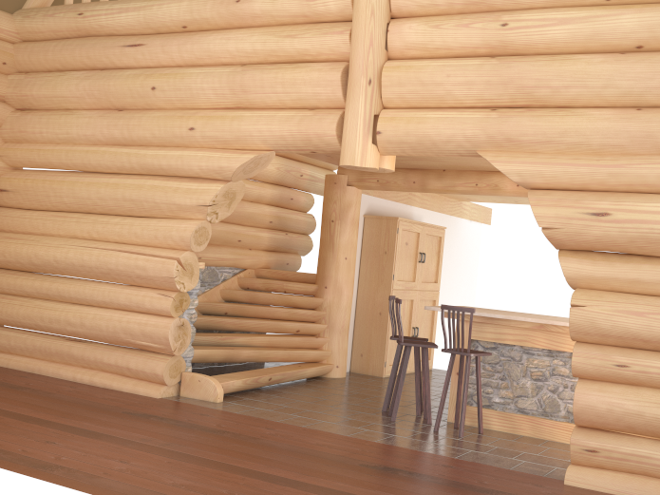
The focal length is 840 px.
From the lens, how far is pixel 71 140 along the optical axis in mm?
10274

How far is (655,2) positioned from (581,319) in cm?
276

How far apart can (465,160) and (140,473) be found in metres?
5.73

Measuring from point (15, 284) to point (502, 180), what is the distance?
6.25 metres

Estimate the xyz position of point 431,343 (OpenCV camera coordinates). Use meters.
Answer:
(1.13, 1.06, 9.29)

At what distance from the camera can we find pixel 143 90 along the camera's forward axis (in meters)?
9.67

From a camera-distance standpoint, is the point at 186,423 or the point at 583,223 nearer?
the point at 583,223

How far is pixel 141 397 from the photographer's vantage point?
9.20 metres

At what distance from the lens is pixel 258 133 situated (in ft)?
28.9

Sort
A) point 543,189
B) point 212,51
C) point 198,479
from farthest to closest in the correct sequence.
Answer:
point 212,51 > point 543,189 > point 198,479

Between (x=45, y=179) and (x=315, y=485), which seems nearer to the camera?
(x=315, y=485)

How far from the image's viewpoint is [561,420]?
874cm

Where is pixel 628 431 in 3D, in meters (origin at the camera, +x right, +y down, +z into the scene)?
(2.46, 1.52, 6.81)

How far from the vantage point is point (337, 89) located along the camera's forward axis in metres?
8.38

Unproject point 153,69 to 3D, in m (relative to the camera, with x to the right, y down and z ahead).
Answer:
(-2.00, -2.02, 9.70)

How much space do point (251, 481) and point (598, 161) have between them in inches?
151

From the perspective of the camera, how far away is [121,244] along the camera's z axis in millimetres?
9836

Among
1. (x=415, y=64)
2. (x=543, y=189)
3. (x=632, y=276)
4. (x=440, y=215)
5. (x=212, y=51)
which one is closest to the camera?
(x=632, y=276)

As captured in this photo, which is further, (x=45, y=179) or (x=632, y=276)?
(x=45, y=179)

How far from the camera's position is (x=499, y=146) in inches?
296

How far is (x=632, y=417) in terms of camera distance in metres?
6.70

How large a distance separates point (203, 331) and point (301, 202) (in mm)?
2846

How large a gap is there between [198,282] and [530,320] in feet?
12.3
